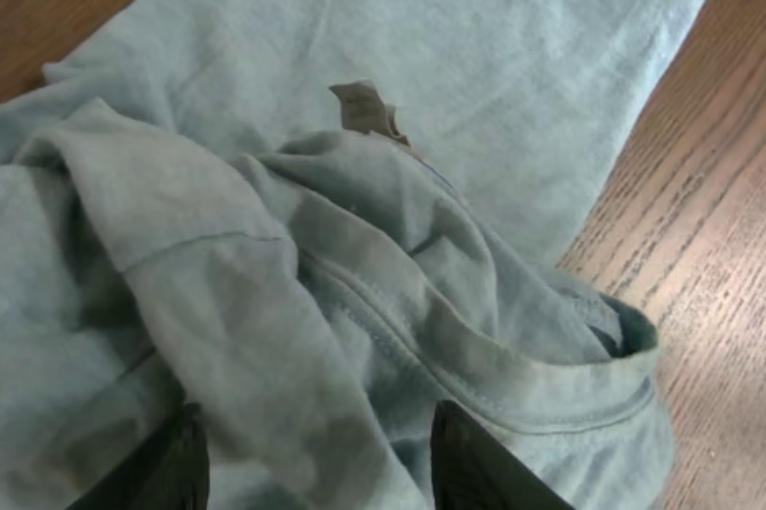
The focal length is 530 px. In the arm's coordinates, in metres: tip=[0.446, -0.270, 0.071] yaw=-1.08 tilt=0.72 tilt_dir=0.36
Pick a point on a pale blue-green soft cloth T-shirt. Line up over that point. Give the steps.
Pale blue-green soft cloth T-shirt: pixel (82, 268)
Where the gripper would land: (313, 427)
Offset right in the picture ≈ -0.047 m
Offset up in the picture ≈ 0.031 m
Picture right, in the arm's axes = (cos(yaw), sin(yaw)) = (cos(-1.08), sin(-1.08)) = (0.471, -0.882)
Picture up, in the arm's axes = (-sin(yaw), cos(yaw)) = (0.882, 0.471)
Move = offset right × picture right + offset up × picture up = -0.047 × (0.471, -0.882) + 0.031 × (0.882, 0.471) = (0.005, 0.056) m
New position = tip + move = (0.446, -0.270) + (0.005, 0.056) = (0.451, -0.214) m
Distance to move = √(0.005² + 0.056²) = 0.056 m
Lined up before the move (within 0.02 m)? 0.056 ≥ 0.02, so no
